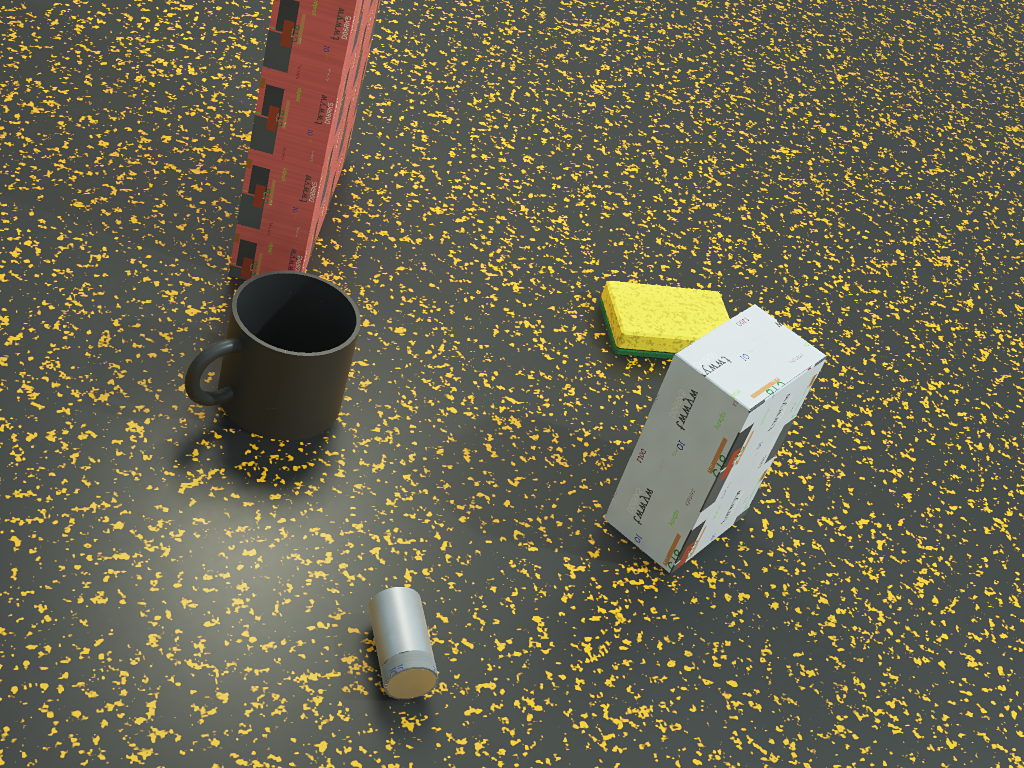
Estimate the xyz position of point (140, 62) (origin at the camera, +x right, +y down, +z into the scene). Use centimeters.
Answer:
(-32.9, -28.5, 134.9)

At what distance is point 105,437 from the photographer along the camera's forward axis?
1014 mm

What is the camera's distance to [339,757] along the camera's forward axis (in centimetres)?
87.9

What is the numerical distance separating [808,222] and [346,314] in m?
0.550

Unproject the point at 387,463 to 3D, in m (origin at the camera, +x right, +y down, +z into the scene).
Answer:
(-0.087, 0.055, 1.062)

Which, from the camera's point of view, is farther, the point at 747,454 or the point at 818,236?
the point at 818,236

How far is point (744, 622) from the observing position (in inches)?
40.81

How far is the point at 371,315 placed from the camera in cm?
117.5

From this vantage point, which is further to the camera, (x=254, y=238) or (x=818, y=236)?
(x=818, y=236)

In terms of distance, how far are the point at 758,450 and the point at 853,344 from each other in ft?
1.043

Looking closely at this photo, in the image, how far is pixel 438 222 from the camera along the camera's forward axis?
1.285 m

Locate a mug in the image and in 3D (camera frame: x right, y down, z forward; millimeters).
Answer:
(274, 375), at (-158, -6, 1013)

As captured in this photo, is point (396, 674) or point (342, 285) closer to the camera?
point (396, 674)

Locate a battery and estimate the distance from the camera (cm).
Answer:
(402,643), 91.0 cm

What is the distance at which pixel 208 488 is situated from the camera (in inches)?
39.54

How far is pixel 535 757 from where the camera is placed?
913 mm

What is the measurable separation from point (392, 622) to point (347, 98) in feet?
1.414

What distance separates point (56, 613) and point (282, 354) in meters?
0.219

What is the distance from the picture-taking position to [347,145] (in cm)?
129.3
